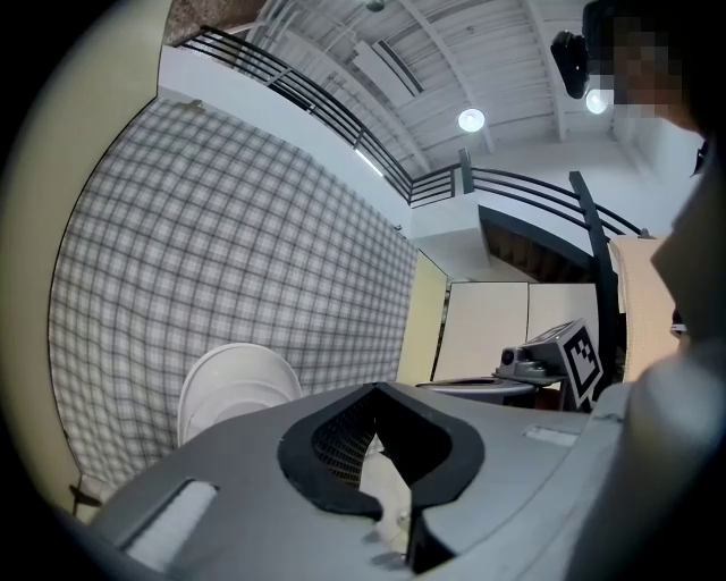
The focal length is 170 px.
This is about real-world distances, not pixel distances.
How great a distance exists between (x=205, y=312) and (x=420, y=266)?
142.1cm

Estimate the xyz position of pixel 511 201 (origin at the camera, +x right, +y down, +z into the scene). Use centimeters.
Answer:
(185.2, -116.9, 165.8)

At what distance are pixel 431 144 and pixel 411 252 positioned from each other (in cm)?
282.8

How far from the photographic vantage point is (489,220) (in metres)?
1.848

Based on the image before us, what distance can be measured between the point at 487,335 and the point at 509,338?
0.238 meters

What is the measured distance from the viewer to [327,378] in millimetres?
790

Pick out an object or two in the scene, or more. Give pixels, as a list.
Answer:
- ceiling lamps [471,119]

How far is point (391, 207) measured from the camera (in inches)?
85.06

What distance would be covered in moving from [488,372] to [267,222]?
83.87 inches

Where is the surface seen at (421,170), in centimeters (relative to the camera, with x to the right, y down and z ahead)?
(107.5, -238.0, 285.8)

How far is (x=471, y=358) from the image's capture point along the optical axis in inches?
62.75

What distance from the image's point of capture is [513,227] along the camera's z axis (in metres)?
1.644

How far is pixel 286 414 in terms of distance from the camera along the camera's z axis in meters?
0.065

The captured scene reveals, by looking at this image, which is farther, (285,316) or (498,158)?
(498,158)

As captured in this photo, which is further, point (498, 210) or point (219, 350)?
point (498, 210)

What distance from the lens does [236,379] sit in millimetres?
339

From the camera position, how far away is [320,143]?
1375 millimetres

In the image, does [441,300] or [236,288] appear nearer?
[236,288]
